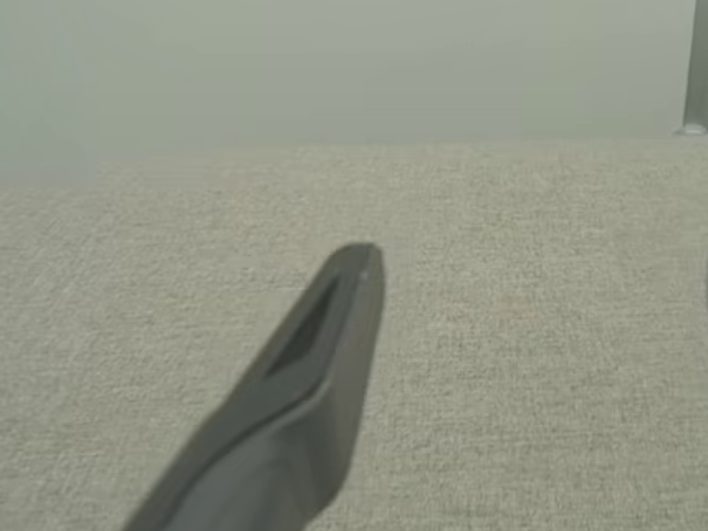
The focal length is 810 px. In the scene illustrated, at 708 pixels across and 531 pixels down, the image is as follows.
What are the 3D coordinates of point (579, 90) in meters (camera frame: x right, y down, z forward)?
(0.208, -0.163, 0.721)

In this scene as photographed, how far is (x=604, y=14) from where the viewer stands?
0.678m

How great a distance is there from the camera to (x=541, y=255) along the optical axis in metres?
0.334

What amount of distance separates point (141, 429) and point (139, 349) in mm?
43

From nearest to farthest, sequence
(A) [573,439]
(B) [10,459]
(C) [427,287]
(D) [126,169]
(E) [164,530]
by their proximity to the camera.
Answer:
(E) [164,530]
(A) [573,439]
(B) [10,459]
(C) [427,287]
(D) [126,169]

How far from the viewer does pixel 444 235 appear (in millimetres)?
356

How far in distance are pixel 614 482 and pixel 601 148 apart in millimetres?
235

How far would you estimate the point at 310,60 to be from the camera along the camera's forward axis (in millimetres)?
744

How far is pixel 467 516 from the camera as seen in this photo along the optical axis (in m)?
0.235

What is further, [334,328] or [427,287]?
[427,287]

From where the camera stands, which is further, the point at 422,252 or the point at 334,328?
the point at 422,252

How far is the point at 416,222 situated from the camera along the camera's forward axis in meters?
0.369

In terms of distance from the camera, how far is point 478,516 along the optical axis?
0.234 m

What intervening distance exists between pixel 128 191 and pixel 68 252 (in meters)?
0.060

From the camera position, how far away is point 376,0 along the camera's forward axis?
0.704m

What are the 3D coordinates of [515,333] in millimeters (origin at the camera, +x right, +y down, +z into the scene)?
(59, 25, 294)

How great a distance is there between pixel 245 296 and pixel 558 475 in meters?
0.152

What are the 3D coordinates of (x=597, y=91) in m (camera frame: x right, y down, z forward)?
(0.226, -0.162, 0.720)

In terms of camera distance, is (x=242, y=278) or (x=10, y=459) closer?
(x=10, y=459)

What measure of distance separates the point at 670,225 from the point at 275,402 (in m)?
0.300

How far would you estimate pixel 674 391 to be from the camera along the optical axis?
25.8 centimetres

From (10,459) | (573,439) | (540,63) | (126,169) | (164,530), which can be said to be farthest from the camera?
(540,63)

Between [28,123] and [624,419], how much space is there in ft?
2.341
